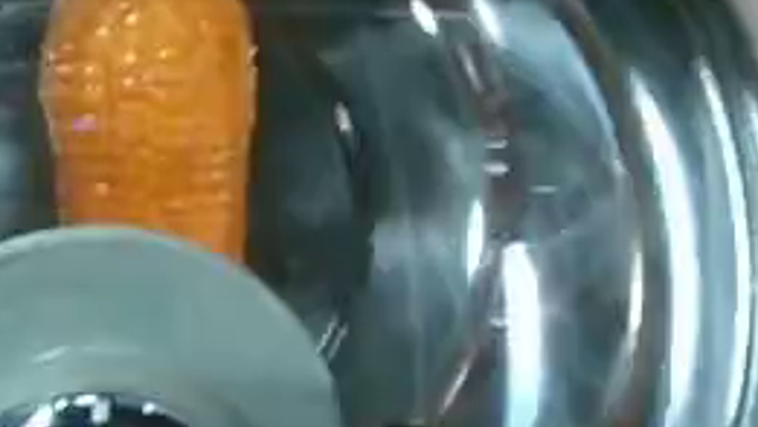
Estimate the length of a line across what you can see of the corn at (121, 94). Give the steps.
Physical span: about 4.4 cm
Opposite edges: (42, 89), (254, 105)
Apparent span = sqrt((254 - 42)^2 + (105 - 89)^2) = 213 px
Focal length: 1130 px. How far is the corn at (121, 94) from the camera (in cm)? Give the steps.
Depth = focal length * physical span / apparent span = 1130 * 4.4 / 213 = 23.3 cm
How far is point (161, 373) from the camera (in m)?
0.132
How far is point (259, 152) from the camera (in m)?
0.242
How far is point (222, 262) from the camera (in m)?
0.146
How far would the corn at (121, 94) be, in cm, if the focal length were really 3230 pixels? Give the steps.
Depth = focal length * physical span / apparent span = 3230 * 4.4 / 213 = 66.7 cm
